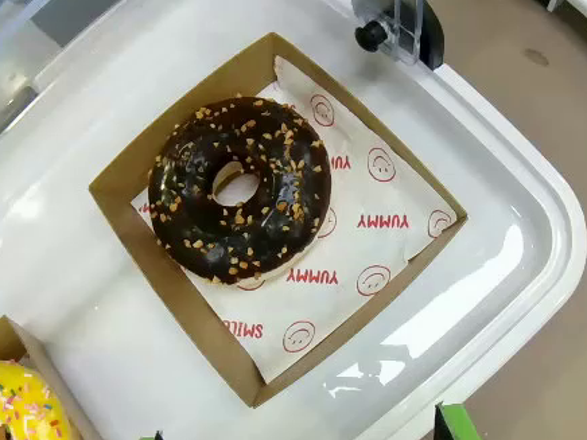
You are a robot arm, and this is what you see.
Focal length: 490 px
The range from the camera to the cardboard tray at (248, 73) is 245 mm.
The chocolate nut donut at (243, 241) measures 89 mm across.
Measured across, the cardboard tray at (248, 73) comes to 132 mm.
